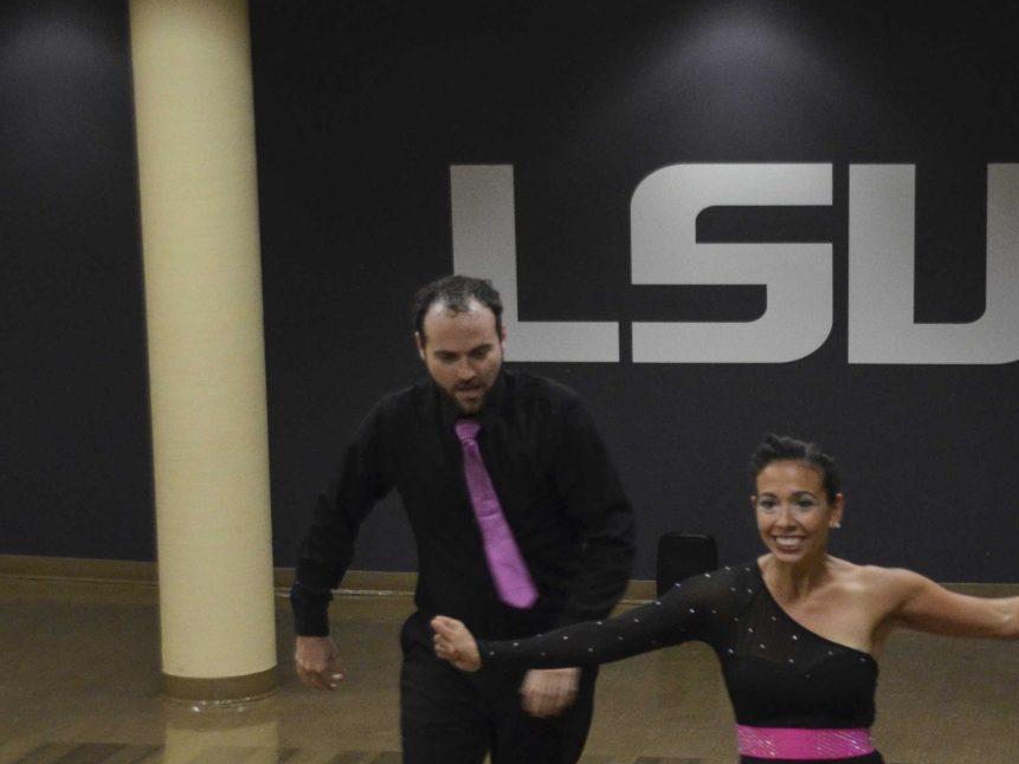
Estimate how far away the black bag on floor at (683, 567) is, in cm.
990.6
